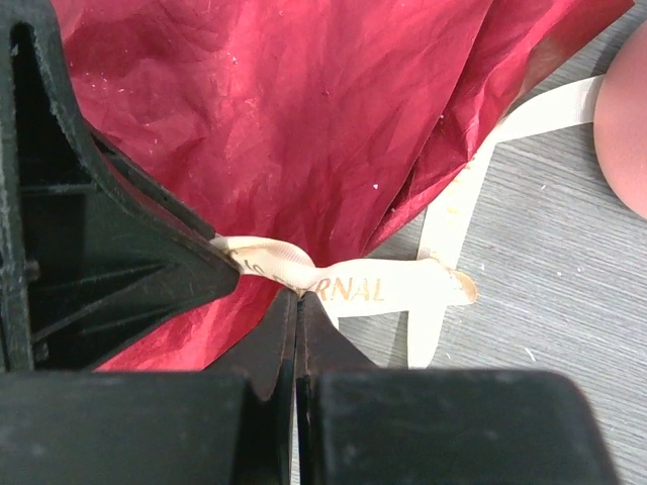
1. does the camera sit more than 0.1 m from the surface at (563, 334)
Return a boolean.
True
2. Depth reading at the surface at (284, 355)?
About 0.09 m.
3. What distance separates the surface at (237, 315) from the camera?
About 0.22 m.
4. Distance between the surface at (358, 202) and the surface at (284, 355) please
About 0.11 m.
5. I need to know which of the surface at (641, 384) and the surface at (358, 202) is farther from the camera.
The surface at (641, 384).
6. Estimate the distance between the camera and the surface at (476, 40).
About 0.18 m.
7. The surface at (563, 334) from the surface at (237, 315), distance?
About 0.19 m.
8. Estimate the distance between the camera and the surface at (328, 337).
About 0.10 m.
